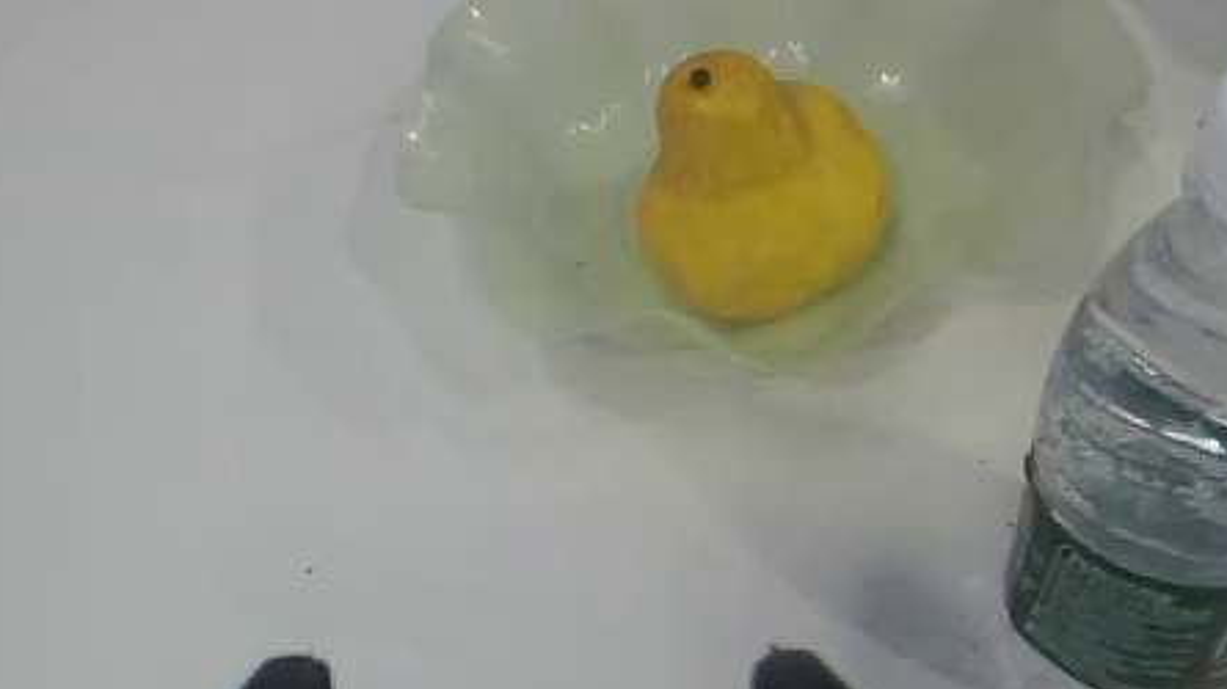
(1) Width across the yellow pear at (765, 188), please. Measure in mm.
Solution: The yellow pear at (765, 188): about 69 millimeters.
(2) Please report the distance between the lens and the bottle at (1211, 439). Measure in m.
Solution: It's 0.244 meters away.
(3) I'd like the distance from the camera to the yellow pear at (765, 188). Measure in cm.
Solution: I'd say 38.1 centimeters.
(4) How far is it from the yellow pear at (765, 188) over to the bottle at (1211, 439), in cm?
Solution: About 16.1 centimeters apart.
